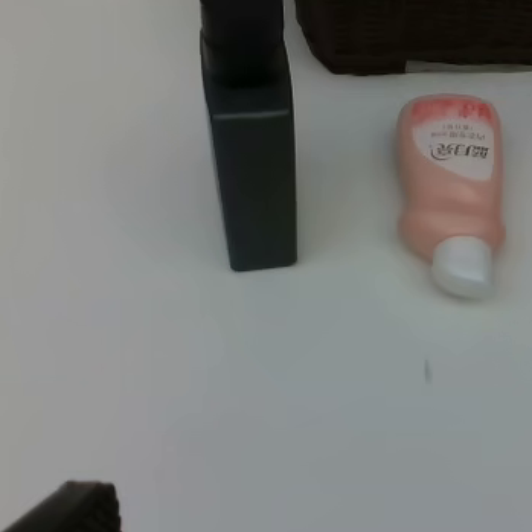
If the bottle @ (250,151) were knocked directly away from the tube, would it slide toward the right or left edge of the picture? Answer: Left.
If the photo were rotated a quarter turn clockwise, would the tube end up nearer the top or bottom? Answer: Bottom.
